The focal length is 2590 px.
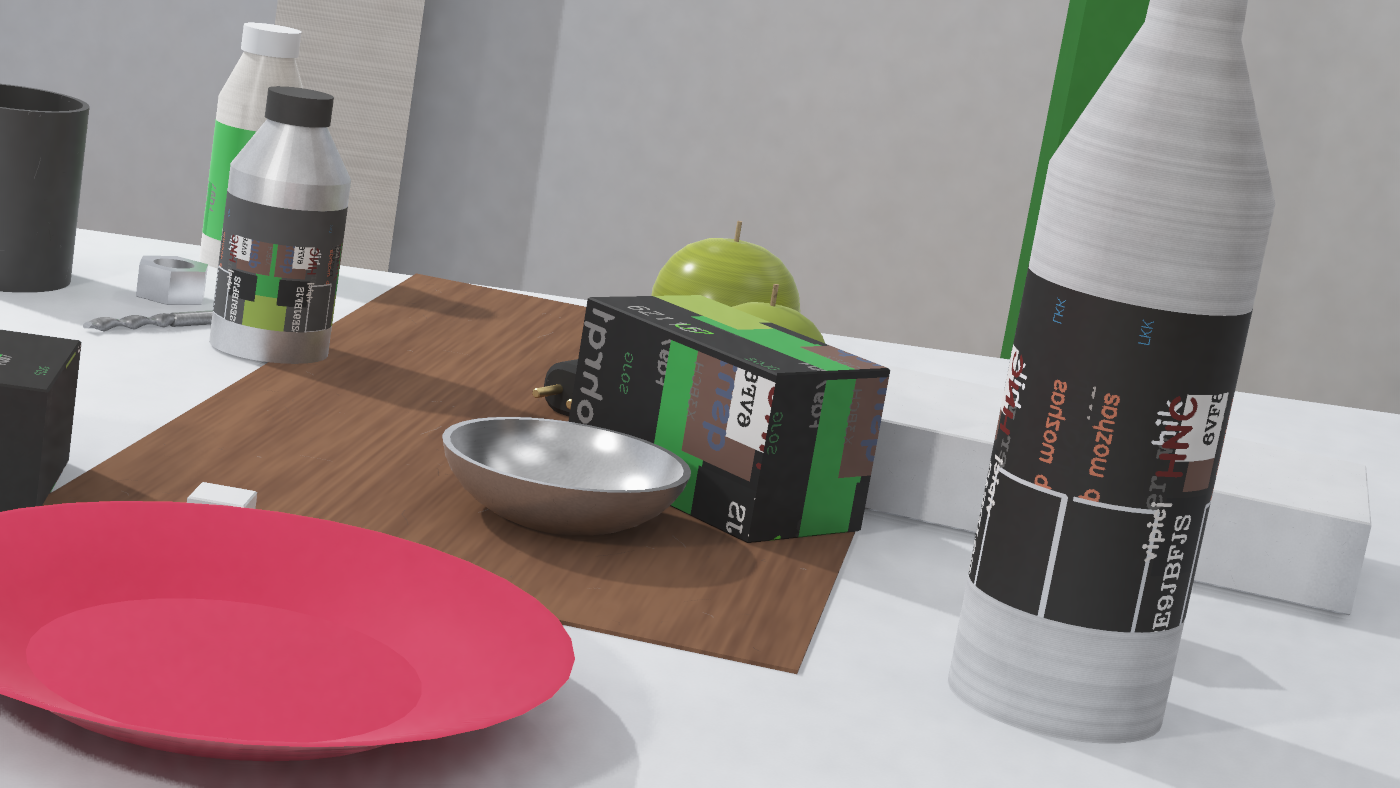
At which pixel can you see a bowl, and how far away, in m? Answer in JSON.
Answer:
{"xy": [564, 465], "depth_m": 1.052}

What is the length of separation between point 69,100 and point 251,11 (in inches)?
131.33

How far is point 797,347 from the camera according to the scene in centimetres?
106.3

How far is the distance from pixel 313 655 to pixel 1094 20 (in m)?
2.077

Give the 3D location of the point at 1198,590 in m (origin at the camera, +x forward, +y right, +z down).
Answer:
(1.072, 0.207, 0.081)

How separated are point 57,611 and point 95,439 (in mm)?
215

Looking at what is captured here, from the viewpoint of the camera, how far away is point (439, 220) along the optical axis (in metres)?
4.459

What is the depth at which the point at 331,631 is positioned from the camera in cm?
84.5

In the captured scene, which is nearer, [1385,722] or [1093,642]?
[1093,642]

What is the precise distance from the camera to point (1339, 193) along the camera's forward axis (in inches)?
152.66

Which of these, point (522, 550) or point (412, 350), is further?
point (412, 350)

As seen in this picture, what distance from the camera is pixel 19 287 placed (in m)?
1.239

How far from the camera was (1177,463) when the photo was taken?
2.796ft

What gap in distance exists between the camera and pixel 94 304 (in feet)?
4.072

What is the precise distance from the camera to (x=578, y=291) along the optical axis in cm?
438.0

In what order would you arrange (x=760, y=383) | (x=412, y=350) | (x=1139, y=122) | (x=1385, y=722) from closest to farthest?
(x=1139, y=122), (x=1385, y=722), (x=760, y=383), (x=412, y=350)

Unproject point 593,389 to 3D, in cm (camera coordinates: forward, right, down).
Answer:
(109.3, -4.5, -0.2)

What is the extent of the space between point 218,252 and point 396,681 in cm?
59.4
